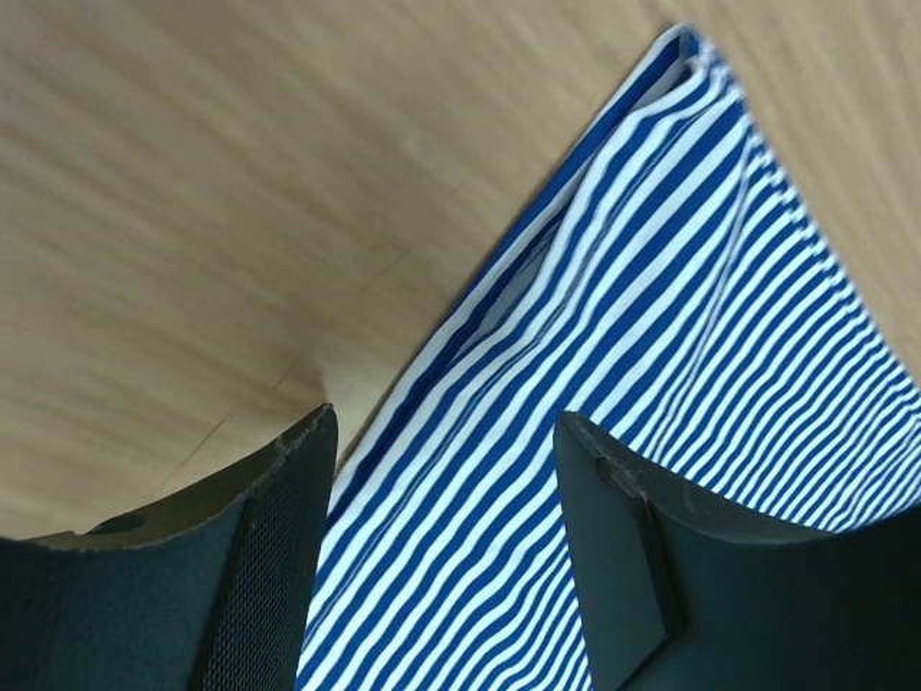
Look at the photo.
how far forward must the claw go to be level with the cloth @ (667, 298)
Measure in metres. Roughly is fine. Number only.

0.05

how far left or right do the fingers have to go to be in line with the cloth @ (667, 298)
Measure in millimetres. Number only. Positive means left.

-73

